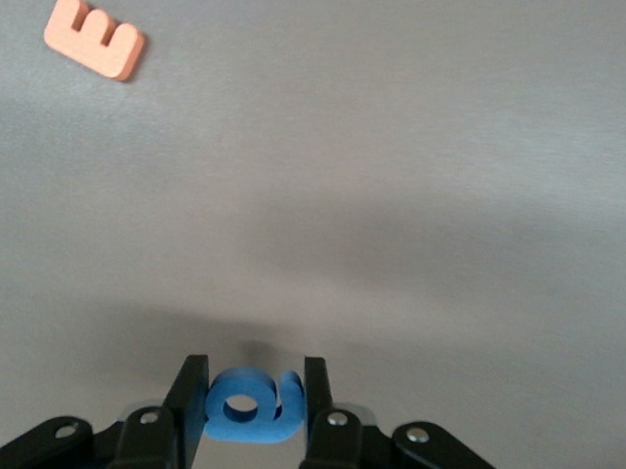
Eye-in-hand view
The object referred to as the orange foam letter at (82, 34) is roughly 3.3 centimeters long.
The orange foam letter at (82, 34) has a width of 2.0 centimeters.
